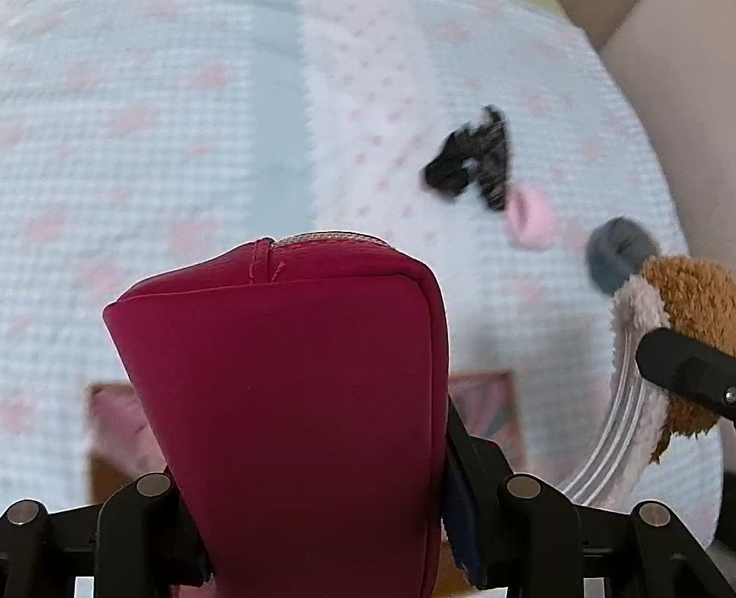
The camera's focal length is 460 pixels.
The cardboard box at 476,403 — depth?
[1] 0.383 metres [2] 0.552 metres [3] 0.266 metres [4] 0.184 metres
[1]
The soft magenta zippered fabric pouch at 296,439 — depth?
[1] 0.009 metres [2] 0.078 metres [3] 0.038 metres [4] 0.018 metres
[2]
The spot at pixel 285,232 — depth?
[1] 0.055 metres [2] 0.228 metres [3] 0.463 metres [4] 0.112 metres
[3]
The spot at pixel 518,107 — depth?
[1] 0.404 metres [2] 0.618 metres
[2]
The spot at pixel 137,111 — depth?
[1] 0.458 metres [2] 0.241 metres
[1]
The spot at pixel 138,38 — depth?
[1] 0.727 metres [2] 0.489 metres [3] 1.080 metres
[2]
